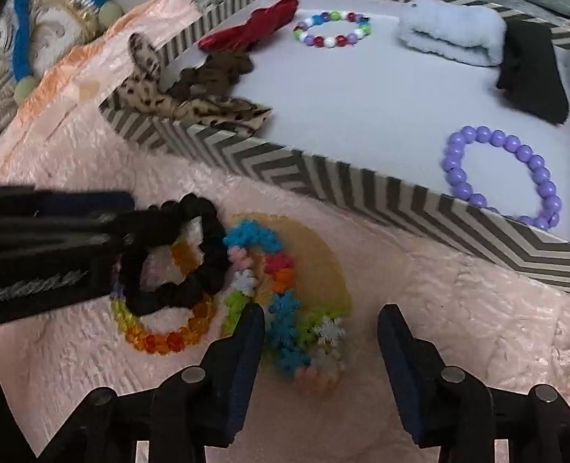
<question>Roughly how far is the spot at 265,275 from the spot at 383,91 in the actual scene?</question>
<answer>I'd say 14.0 centimetres.</answer>
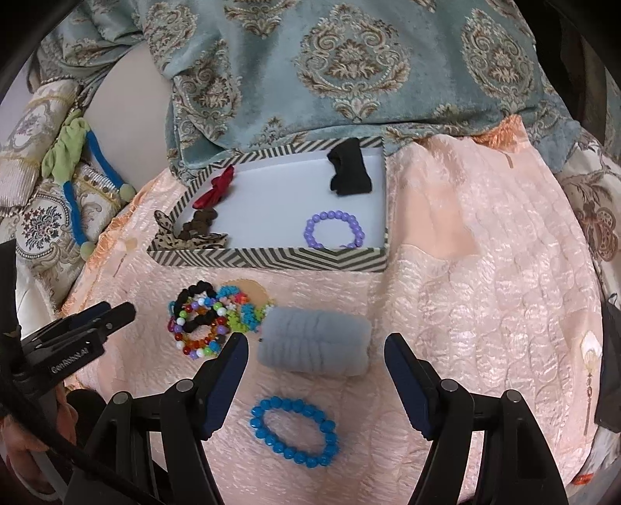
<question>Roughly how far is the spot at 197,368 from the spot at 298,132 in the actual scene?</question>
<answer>I'd say 42.2 centimetres.</answer>
